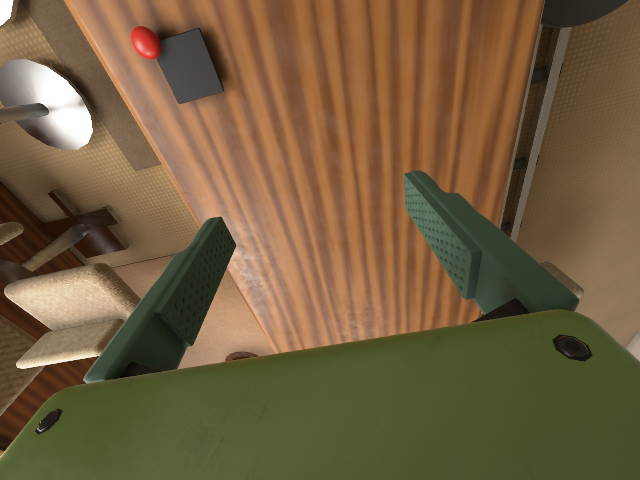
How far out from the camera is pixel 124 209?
1468 millimetres

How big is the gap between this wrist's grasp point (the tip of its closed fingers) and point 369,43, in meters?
0.462

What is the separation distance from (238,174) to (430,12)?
47.0 cm

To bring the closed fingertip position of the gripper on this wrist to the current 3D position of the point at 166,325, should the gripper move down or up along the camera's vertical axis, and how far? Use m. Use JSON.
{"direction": "down", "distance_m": 0.048}

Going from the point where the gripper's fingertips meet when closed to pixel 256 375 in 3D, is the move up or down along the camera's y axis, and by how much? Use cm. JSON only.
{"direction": "down", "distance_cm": 4.1}

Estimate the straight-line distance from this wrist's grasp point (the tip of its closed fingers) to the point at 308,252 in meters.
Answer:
0.569

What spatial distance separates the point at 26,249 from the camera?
1394mm

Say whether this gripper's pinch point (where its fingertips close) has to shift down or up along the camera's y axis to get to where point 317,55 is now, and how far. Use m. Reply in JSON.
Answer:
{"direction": "up", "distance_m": 0.321}

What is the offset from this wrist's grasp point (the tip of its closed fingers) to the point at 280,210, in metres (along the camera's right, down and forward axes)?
(-0.096, -0.059, 0.488)

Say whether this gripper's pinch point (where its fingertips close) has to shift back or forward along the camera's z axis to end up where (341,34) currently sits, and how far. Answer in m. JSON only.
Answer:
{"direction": "forward", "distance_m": 0.295}

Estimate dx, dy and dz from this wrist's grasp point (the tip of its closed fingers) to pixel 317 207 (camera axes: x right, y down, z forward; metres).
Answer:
(-0.002, -0.066, 0.486)

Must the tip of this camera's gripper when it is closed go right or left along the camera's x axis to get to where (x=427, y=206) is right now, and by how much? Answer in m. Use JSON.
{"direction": "right", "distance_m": 0.049}

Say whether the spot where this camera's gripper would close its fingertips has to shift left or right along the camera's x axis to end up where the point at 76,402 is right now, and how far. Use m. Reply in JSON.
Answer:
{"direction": "left", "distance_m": 0.046}

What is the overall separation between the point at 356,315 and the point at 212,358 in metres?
2.038

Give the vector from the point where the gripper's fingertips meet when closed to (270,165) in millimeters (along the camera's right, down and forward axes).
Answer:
(-109, -153, 423)

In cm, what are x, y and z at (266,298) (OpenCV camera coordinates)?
(-17.4, 19.0, 81.4)

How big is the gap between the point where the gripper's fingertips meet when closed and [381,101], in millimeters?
459

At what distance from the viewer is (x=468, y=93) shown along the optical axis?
0.496 metres

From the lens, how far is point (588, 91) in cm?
117.5

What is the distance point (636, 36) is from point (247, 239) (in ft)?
5.937
